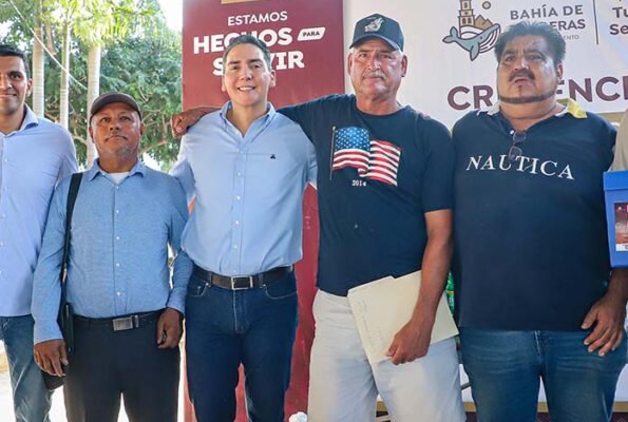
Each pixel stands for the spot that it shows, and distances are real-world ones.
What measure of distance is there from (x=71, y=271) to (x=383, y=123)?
4.78ft

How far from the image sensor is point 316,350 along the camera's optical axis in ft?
9.11

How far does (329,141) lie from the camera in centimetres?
281

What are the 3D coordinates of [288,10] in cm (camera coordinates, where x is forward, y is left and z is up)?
(457, 17, 135)

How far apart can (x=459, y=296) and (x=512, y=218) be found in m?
0.36

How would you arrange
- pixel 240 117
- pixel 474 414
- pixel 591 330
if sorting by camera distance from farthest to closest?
pixel 474 414 → pixel 240 117 → pixel 591 330

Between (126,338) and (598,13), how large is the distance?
3.42 m

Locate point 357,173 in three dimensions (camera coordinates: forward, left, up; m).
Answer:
(2.70, -0.17, 0.15)

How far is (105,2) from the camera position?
11.7 m

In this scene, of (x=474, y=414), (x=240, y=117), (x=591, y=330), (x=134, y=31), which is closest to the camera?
(x=591, y=330)

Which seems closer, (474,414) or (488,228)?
(488,228)

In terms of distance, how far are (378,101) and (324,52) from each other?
1865 millimetres

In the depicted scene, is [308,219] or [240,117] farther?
[308,219]

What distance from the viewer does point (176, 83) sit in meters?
21.1

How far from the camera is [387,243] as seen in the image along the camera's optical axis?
2.63 metres

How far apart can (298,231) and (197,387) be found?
2.55 ft

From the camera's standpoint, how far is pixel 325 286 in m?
2.75

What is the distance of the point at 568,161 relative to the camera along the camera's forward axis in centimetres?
250

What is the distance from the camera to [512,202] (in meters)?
2.49

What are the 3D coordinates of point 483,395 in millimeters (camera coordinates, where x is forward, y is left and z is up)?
(2553, -623, -675)

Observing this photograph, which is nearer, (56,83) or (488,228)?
(488,228)

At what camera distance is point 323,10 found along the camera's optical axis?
14.8 feet

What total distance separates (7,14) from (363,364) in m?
14.4
